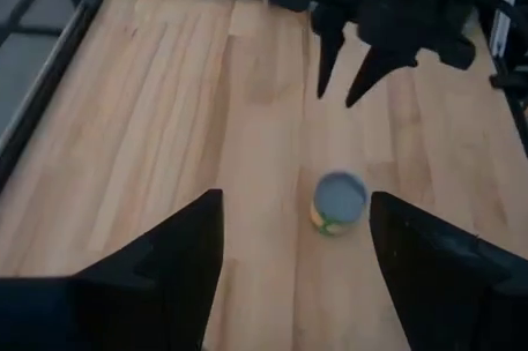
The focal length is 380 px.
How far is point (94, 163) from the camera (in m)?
0.506
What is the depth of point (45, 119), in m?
0.541
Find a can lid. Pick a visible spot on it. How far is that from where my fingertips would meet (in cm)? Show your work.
Where the fingertips would meet: pixel (306, 212), depth: about 11.0 cm
Can lid: pixel (340, 199), depth: about 44.2 cm
Ahead = object depth - fingertip depth = 44.2 - 11.0 = 33.2 cm
Right of the fingertips: about 7.1 cm
Down from the fingertips: about 4.3 cm
Distance = sqrt(ahead^2 + right^2 + down^2) = sqrt(33.2^2 + 7.1^2 + 4.3^2) = 34.2 cm
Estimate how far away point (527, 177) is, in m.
0.539
